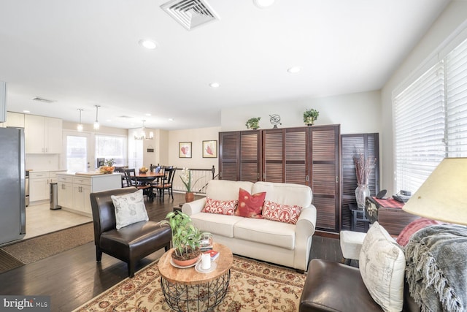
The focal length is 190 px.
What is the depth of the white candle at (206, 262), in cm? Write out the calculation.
Endpoints: (205, 253), (206, 270)
Real size ≈ 14.2 cm
Size in the image = √((206 − 205)² + (270 − 253)²) = 17 px
Distance = focal length × real size ÷ size in the image = 190 × 14.2 ÷ 17 = 158.7 cm
